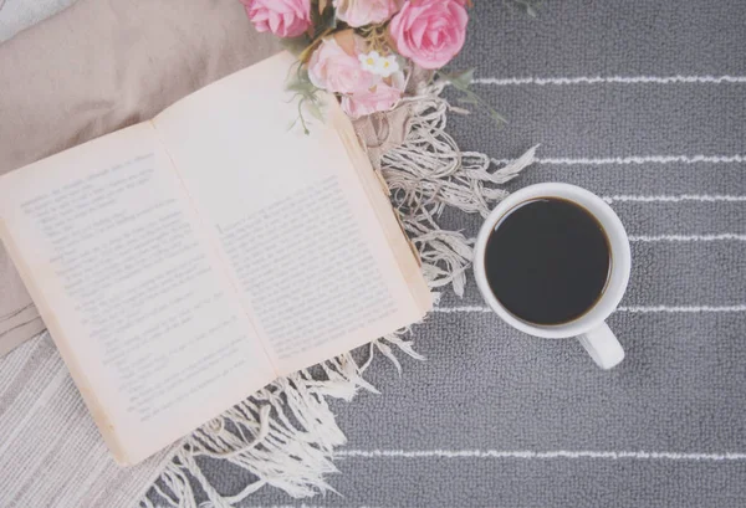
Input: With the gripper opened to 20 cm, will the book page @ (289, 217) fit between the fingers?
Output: Yes
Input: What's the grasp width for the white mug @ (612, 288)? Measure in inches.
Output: 3.4 in
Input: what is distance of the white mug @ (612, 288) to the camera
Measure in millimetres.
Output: 593 mm
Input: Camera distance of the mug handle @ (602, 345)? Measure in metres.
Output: 0.587 m
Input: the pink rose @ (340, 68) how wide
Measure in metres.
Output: 0.037 m
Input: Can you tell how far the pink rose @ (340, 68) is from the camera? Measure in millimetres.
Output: 542 mm
